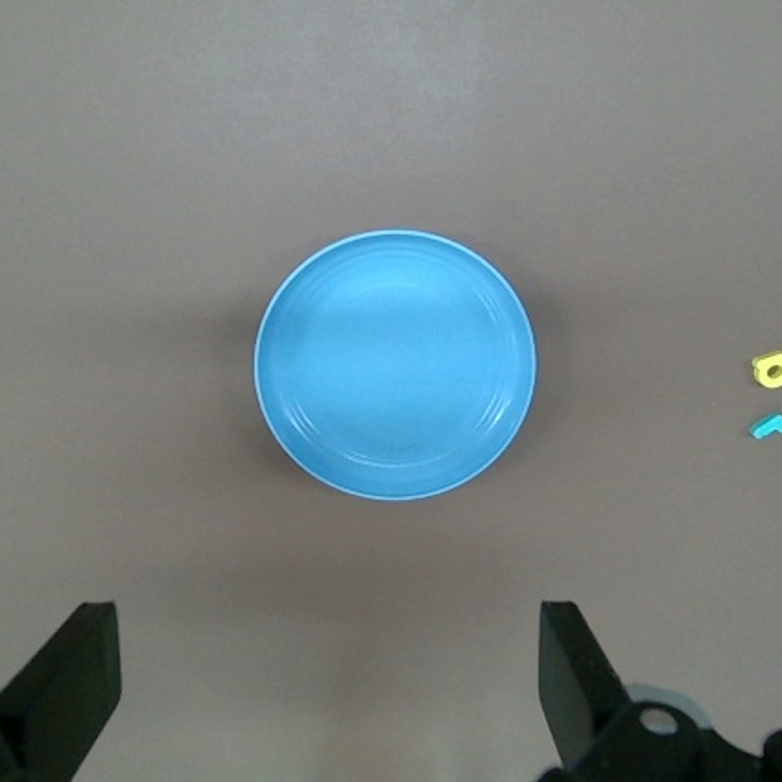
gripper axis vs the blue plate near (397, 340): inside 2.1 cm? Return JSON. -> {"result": false}
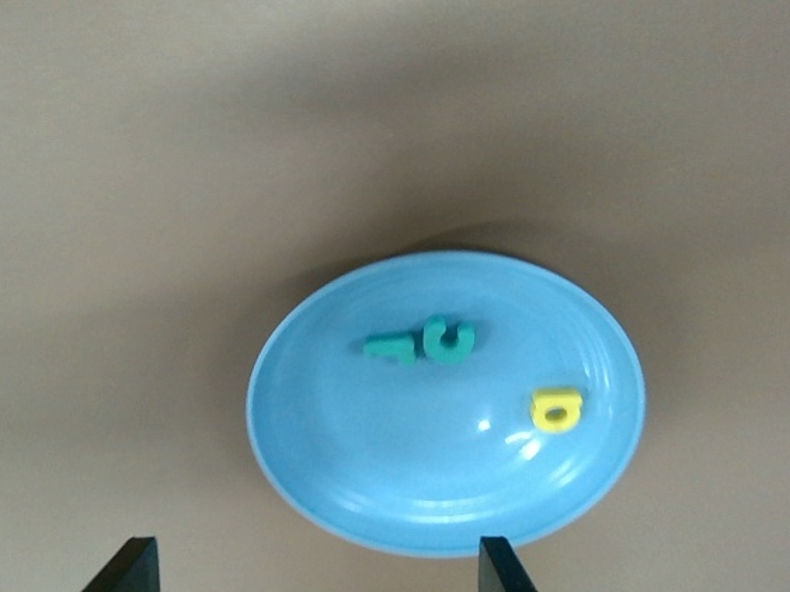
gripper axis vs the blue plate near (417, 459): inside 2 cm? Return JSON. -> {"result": false}
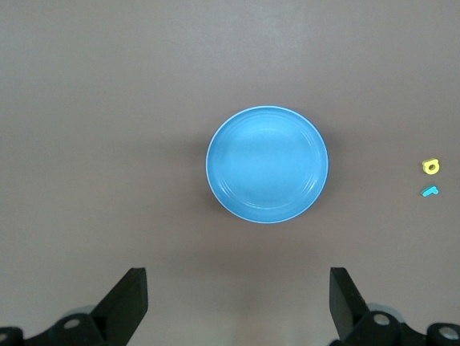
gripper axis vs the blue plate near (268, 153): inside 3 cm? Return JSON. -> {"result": false}
